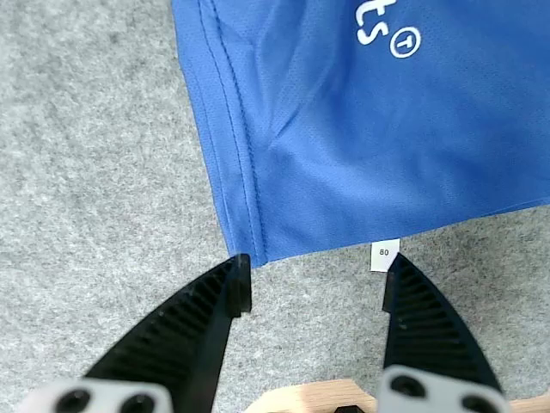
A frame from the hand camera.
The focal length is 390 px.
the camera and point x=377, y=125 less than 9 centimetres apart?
No

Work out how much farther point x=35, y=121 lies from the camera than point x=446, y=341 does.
Roughly 9 centimetres

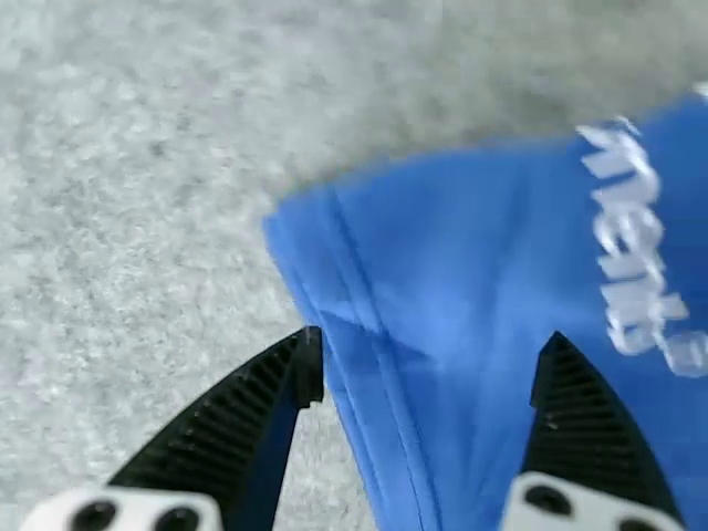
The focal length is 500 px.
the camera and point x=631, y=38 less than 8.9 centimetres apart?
No

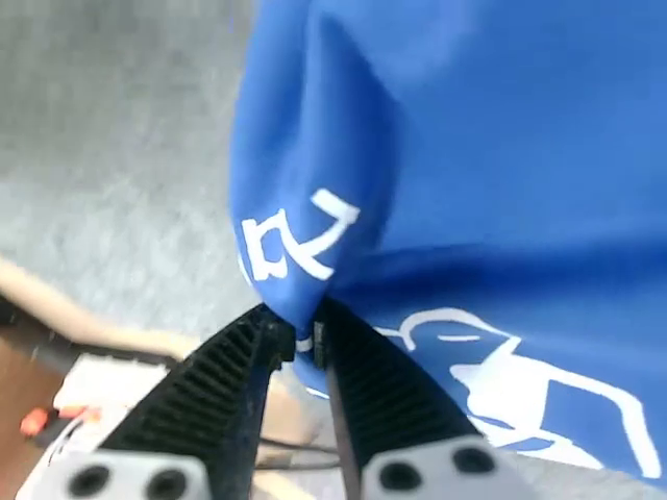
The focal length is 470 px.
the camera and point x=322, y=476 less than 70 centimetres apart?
Yes

